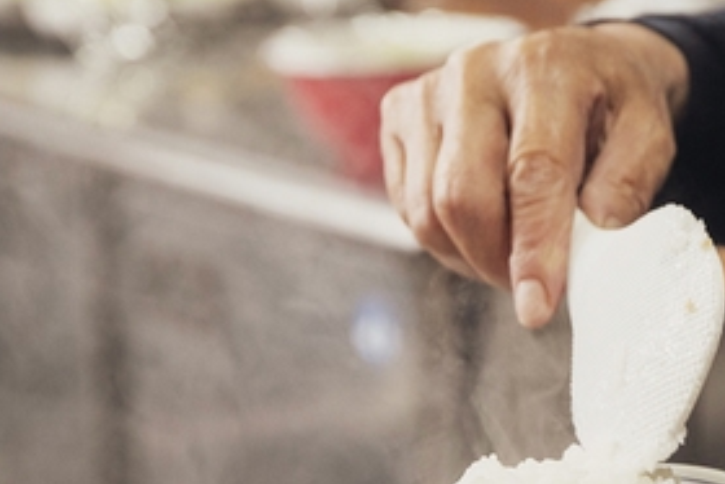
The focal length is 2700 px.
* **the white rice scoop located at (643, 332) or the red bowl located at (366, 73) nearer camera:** The white rice scoop.
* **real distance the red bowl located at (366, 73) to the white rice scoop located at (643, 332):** 24.8 inches.
